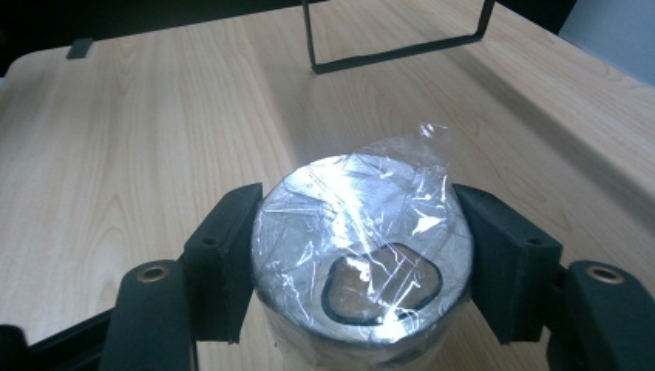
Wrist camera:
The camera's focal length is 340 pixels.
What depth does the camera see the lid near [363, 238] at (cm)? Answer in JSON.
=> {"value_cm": 9.0}
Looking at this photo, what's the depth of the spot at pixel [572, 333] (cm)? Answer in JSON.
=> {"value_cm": 6.9}
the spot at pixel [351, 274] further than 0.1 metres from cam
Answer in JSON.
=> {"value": false}
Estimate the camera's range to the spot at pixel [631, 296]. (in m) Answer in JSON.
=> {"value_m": 0.062}
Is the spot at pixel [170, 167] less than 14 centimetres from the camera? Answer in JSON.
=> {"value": false}
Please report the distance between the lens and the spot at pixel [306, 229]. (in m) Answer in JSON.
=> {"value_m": 0.093}
